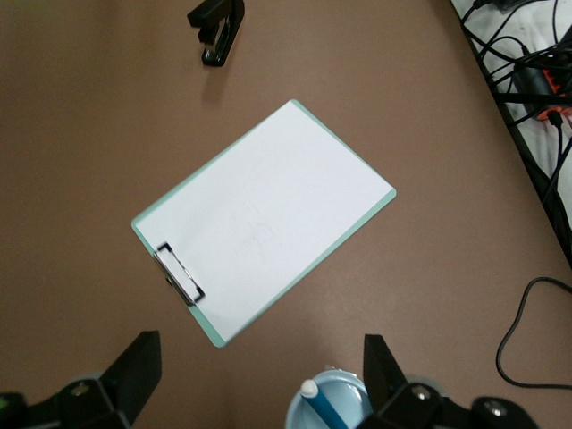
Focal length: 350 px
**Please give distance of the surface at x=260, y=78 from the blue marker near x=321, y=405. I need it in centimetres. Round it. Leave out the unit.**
48

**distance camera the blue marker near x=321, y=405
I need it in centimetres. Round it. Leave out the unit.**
30

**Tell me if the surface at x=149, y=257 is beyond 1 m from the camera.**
No

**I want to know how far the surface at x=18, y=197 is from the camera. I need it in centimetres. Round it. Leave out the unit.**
53

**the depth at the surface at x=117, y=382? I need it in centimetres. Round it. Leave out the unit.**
11

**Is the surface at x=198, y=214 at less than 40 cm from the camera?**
No

